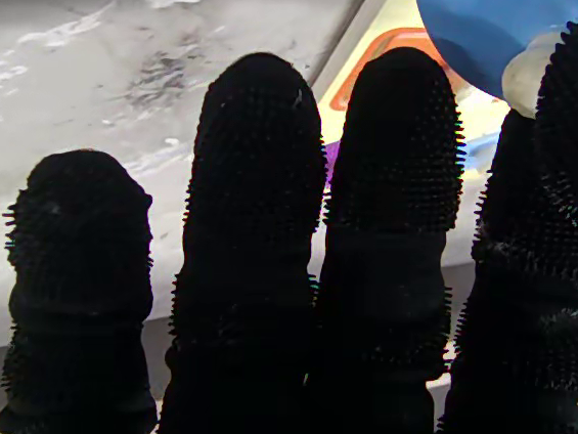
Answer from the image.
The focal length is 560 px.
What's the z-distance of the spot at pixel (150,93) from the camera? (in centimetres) Close to 13.3 centimetres.
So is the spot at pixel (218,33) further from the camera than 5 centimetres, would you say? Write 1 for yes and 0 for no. 1
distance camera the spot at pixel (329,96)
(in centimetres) About 14.2 centimetres.
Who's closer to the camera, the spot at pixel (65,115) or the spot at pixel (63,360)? The spot at pixel (63,360) is closer.
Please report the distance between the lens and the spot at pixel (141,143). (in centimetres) I'd say 15.7 centimetres.
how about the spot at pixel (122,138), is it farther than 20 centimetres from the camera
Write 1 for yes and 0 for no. 0
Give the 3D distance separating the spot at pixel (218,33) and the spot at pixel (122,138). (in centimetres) About 5.1 centimetres apart.
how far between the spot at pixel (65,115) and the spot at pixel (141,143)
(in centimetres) Close to 2.6 centimetres.
